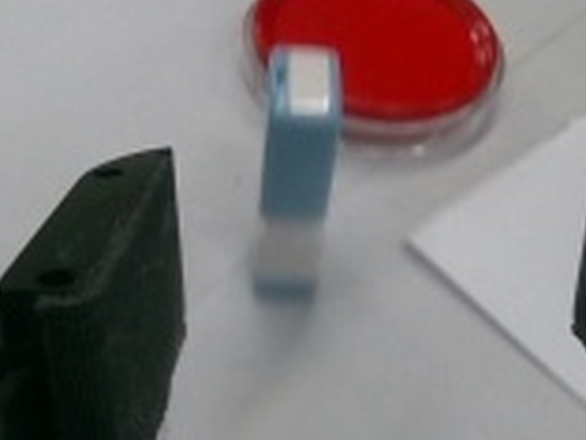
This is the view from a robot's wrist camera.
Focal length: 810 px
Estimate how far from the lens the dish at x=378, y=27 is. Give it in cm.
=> ~25.3 cm
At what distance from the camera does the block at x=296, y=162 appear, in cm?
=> ~16.8 cm
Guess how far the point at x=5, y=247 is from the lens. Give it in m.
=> ~0.202 m
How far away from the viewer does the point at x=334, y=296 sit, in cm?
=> ~20.1 cm
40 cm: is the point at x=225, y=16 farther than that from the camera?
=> no
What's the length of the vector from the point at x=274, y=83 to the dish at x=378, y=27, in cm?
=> ~9.7 cm
